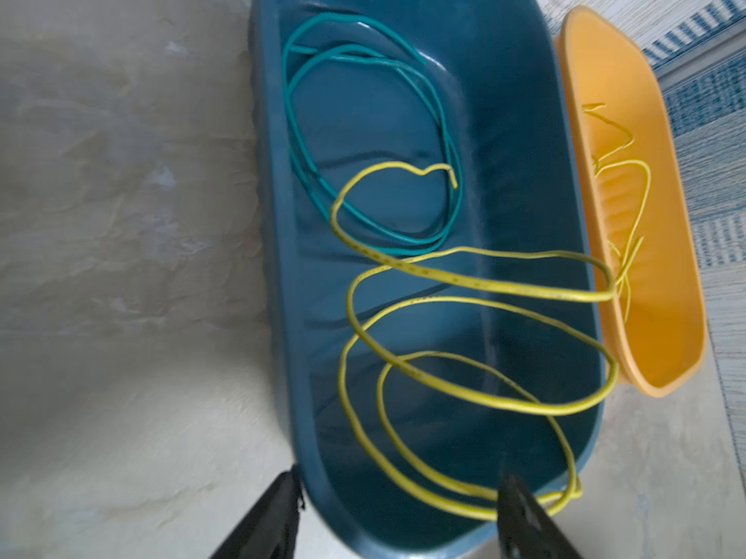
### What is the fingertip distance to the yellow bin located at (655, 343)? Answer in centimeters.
Close to 30 cm.

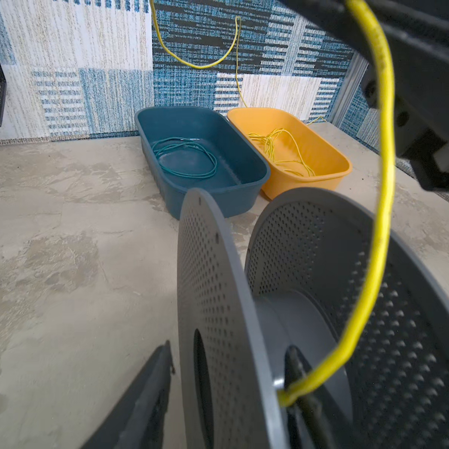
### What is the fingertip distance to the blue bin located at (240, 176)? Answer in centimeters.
Close to 37 cm.

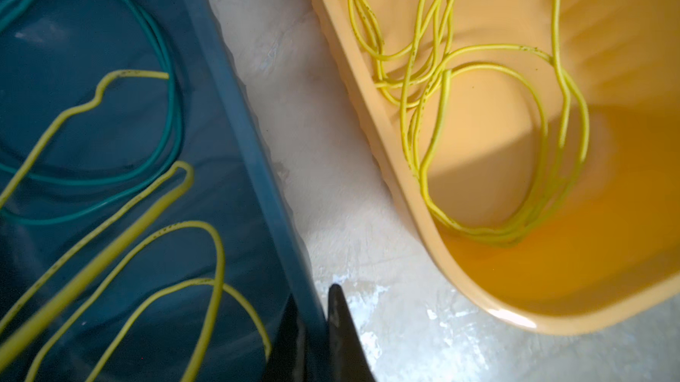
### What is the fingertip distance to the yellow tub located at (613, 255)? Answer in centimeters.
Close to 12 cm.

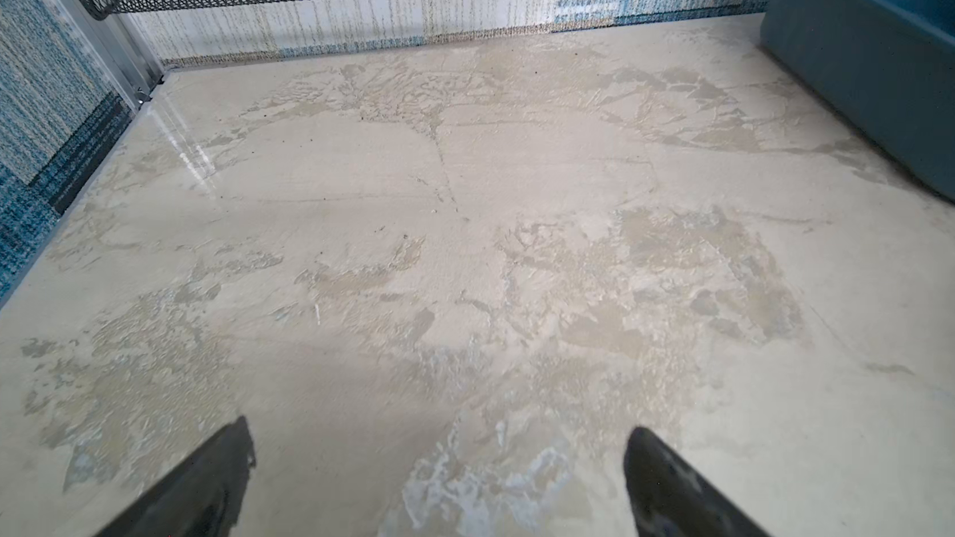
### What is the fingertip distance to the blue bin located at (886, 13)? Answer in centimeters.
Close to 33 cm.

